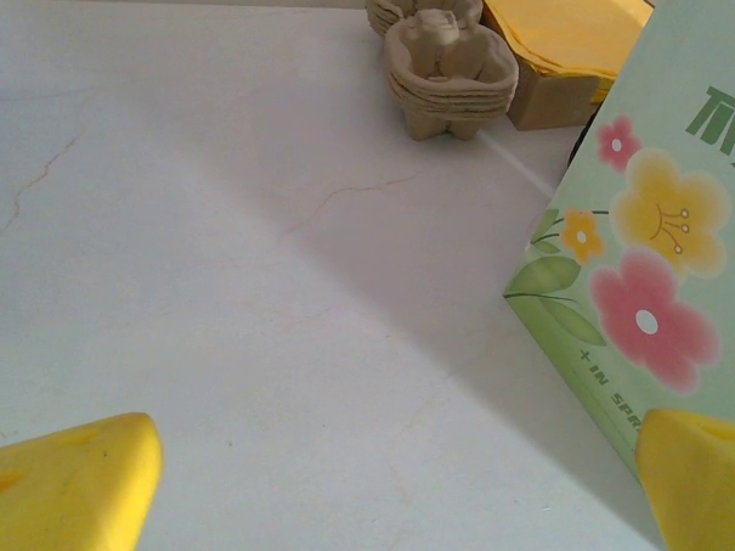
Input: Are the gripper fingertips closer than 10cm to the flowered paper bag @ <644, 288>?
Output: no
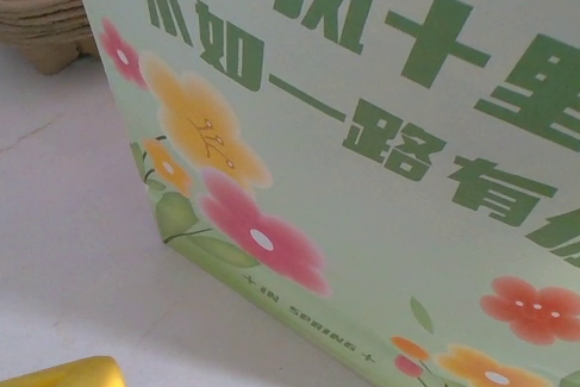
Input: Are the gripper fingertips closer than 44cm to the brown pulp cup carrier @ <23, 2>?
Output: yes
